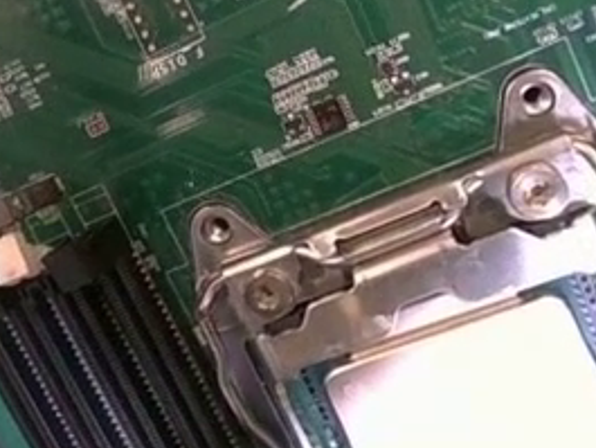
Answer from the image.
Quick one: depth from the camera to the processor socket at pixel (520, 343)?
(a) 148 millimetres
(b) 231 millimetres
a
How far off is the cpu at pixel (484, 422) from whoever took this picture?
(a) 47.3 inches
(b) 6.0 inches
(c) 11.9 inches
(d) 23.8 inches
b
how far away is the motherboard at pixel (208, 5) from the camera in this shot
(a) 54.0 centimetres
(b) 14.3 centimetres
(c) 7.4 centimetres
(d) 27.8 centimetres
b
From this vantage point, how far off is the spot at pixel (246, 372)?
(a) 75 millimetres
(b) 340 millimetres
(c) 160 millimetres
c
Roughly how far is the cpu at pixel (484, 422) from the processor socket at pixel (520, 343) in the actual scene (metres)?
0.015 metres
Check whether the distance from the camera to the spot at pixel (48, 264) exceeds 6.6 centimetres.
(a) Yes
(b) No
a
